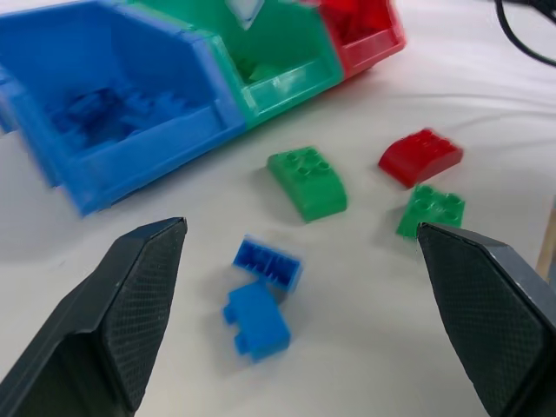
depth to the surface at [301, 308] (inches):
6.6
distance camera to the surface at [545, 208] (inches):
8.7
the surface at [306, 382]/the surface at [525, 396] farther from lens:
surface at [306, 382]
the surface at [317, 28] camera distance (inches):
11.4
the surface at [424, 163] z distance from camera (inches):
9.3
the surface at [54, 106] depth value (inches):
10.5
